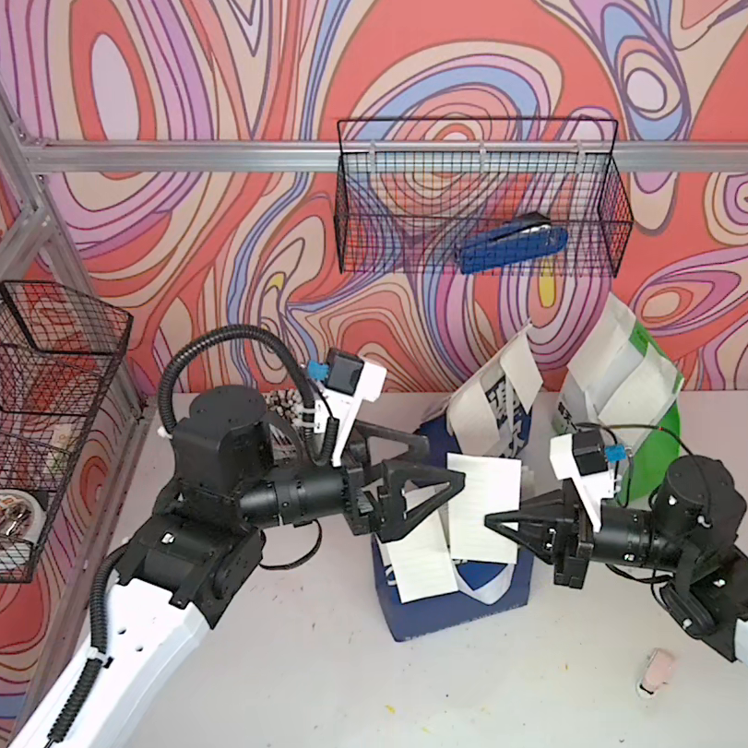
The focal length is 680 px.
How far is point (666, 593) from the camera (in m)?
0.62
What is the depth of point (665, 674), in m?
0.88
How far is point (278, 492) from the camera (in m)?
0.55
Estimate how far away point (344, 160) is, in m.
0.89
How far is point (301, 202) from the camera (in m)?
0.99
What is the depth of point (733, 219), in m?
1.01
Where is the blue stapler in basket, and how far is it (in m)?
(532, 233), 0.902 m
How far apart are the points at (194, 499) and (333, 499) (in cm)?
11.0
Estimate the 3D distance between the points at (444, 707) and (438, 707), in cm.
0.7
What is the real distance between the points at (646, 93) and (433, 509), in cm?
66.7
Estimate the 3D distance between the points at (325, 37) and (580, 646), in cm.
84.9
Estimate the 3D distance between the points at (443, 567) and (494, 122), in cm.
59.6
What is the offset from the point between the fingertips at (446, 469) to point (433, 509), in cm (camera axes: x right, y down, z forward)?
-1.3, 3.2, -5.3
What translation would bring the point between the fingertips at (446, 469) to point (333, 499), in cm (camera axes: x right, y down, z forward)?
-9.6, 2.4, -4.8
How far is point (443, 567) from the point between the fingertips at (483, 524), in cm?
14.2
